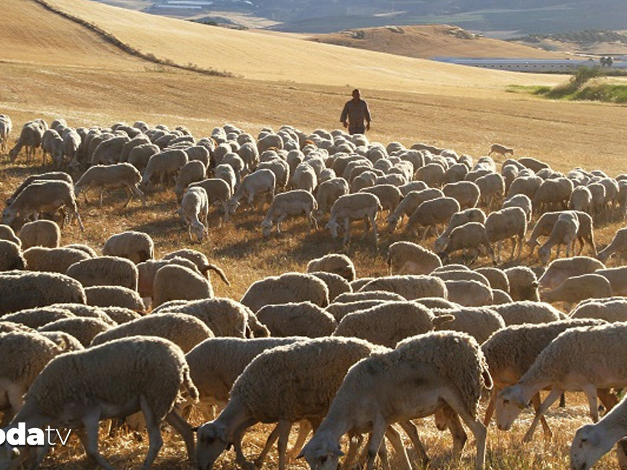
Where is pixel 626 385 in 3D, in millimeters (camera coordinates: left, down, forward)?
(-2840, 1369, 8472)

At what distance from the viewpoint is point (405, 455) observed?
24.9 feet

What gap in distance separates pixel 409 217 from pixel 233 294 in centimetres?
595

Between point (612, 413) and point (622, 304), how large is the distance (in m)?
4.29

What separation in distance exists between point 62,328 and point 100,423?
95cm

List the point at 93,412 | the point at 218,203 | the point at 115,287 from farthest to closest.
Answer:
the point at 218,203 > the point at 115,287 > the point at 93,412

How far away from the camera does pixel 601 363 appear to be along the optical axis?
27.5 ft

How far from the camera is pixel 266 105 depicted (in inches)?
1758

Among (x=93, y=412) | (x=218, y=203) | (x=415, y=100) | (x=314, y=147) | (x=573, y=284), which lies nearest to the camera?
(x=93, y=412)

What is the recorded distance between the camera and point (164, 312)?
943cm

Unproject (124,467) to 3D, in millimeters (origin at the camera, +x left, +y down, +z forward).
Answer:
(1502, 1851, 7552)

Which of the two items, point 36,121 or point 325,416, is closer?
point 325,416

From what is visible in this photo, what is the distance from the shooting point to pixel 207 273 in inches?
546

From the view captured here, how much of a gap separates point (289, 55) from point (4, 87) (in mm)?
40237

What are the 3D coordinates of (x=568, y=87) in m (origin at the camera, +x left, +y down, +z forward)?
(-18.32, -10.59, 67.12)

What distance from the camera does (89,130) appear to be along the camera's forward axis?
26.1m

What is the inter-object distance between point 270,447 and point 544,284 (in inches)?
330

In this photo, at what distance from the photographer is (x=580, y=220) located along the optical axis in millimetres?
18537

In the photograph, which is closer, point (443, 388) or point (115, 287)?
point (443, 388)

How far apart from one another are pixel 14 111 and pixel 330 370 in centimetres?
2976

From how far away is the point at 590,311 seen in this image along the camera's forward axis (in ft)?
37.2

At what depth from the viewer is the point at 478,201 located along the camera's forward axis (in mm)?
21687
